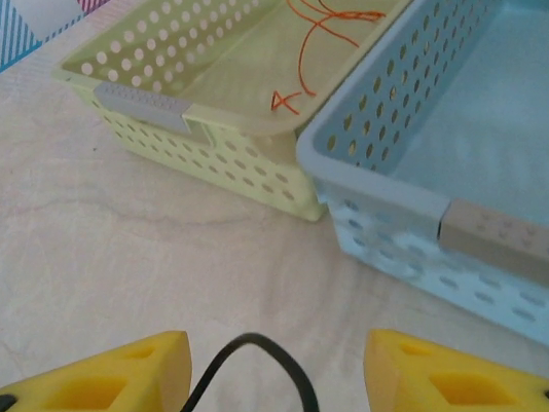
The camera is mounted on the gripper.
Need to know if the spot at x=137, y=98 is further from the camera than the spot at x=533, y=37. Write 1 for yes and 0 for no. 0
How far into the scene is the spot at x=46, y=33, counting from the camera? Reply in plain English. The spot at x=46, y=33 has a depth from the camera of 59.9 centimeters.
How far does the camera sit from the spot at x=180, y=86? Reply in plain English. Along the camera's viewing axis, the spot at x=180, y=86 is 36.4 centimeters out.
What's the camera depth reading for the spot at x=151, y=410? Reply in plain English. Relative to the camera, the spot at x=151, y=410 sits at a depth of 6.7 centimeters.
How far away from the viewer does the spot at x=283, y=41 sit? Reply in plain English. In this image, the depth of the spot at x=283, y=41 is roughly 38.3 centimeters.
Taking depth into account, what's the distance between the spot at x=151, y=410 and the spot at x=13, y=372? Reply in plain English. As the crow flies, the spot at x=151, y=410 to the spot at x=13, y=372 is 21.3 centimeters.
